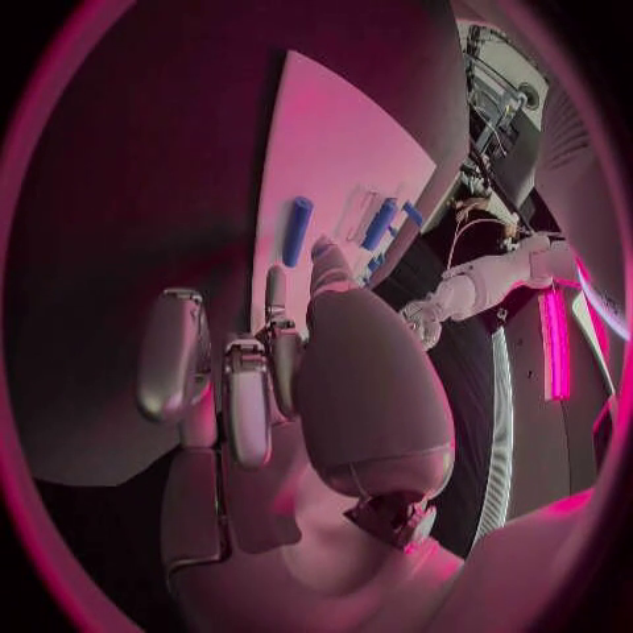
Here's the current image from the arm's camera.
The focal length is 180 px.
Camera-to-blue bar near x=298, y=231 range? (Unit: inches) 5 in
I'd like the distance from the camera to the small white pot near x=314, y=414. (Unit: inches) not in the image
